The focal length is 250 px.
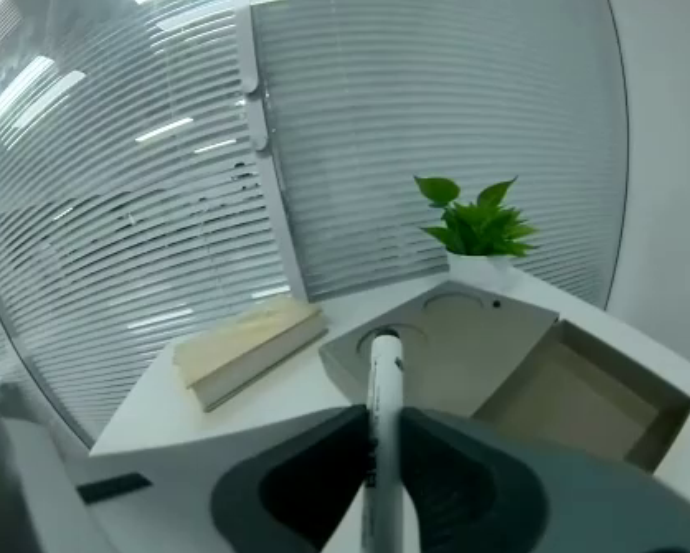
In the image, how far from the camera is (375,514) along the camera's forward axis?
0.08 meters

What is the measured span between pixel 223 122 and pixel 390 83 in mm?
328

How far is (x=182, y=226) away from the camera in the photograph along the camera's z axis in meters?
0.49

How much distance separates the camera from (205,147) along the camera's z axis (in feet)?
1.46

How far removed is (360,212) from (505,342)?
0.38 meters

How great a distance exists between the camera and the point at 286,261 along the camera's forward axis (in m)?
0.51

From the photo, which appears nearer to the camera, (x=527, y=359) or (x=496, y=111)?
(x=527, y=359)

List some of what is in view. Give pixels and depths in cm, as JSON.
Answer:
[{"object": "marker", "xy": [385, 372], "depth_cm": 11.8}]

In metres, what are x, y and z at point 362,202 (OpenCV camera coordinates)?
(0.033, -0.153, 0.506)

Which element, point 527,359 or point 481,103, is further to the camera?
point 481,103

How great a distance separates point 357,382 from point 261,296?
379 millimetres

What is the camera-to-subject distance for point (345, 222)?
0.52 meters

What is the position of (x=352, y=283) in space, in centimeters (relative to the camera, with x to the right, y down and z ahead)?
(1.6, 1.5, 56.0)

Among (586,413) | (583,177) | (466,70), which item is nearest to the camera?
(586,413)

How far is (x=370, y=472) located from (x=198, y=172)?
1.813 ft

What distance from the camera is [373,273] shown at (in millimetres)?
557

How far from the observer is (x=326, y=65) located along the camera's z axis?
0.41m

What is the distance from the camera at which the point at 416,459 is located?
8.6 centimetres
